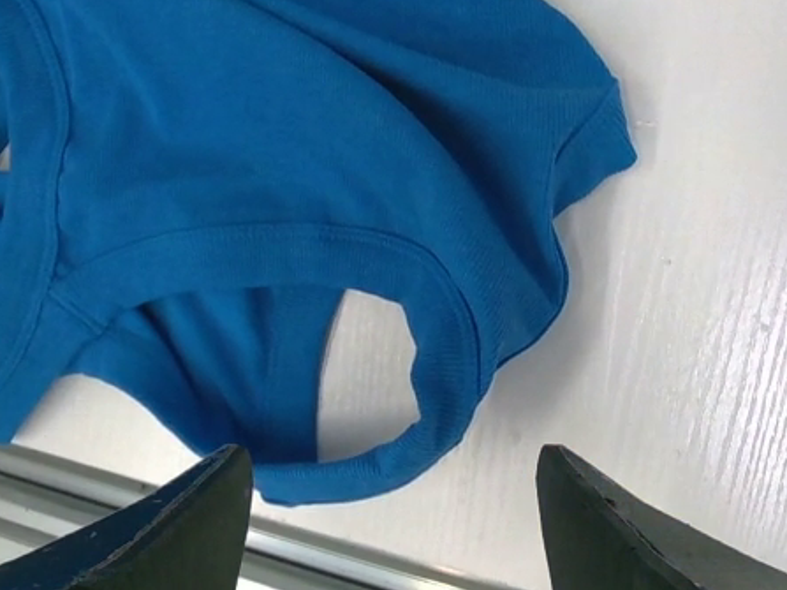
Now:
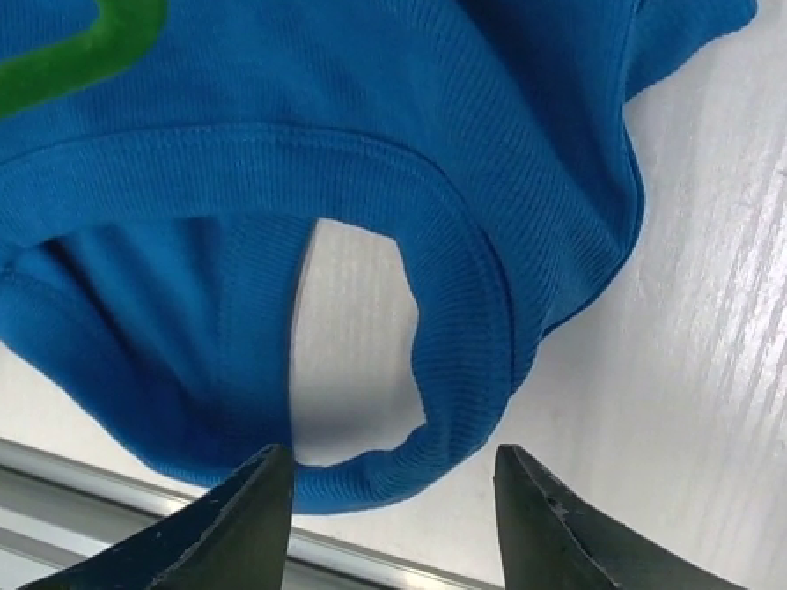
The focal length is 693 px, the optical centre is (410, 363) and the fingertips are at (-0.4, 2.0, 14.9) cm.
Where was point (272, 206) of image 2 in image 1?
[313, 280]
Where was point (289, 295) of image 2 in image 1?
[321, 345]
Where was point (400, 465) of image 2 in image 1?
[400, 449]
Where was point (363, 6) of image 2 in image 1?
[385, 150]
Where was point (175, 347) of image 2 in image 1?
[231, 384]
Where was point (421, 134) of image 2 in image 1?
[420, 232]
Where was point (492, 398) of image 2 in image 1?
[465, 404]
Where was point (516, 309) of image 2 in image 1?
[481, 342]
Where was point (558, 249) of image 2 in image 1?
[509, 304]
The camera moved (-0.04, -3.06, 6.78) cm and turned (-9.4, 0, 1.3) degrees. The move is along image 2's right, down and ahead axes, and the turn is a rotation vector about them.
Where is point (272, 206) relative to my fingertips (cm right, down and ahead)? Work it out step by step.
In image 1: (313, 280)
Lens distortion: small
Corrected for the turn = (313, 280) rotated by (9.4, 0, -1.3) degrees = (306, 164)
Disparity in y = 164 - 206 = -42 px
Pixels from centre = 164 - 363 = -199 px
Depth = (focal length * move down - pixels from centre * move ahead) / disparity = (693 * (-3.06) - (-199) * 6.78) / (-42) = (-2120.58 - (-1349.22)) / (-42) = -771.36 / (-42) = 18.4 cm
Right of the camera = (x - centre x) * depth / focal length = (272 - 410) * 18.4 / 693 = -3.7 cm
Down from the camera = (y - centre y) * depth / focal length = (206 - 363) * 18.4 / 693 = -4.2 cm
Offset = (right, down, depth) - fingertips = (-3.7, -4.2, 18.4) - (-0.4, 2.0, 14.9) = (-3.3, -6.2, 3.5) cm
Is that point where the fingertips would close? no
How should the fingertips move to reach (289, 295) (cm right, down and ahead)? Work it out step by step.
In image 1: (321, 345)
Lens distortion: small
Corrected for the turn = (321, 345) rotated by (9.4, 0, -1.3) degrees = (318, 232)
Disparity in y = 232 - 295 = -63 px
Pixels from centre = 232 - 363 = -131 px
Depth = (focal length * move down - pixels from centre * move ahead) / disparity = (693 * (-3.06) - (-131) * 6.78) / (-63) = (-2120.58 - (-888.18)) / (-63) = -1232.4 / (-63) = 19.6 cm
Right of the camera = (x - centre x) * depth / focal length = (289 - 410) * 19.6 / 693 = -3.4 cm
Down from the camera = (y - centre y) * depth / focal length = (295 - 363) * 19.6 / 693 = -1.9 cm
Offset = (right, down, depth) - fingertips = (-3.4, -1.9, 19.6) - (-0.4, 2.0, 14.9) = (-3.0, -3.9, 4.7) cm
Is that point where the fingertips would close? no
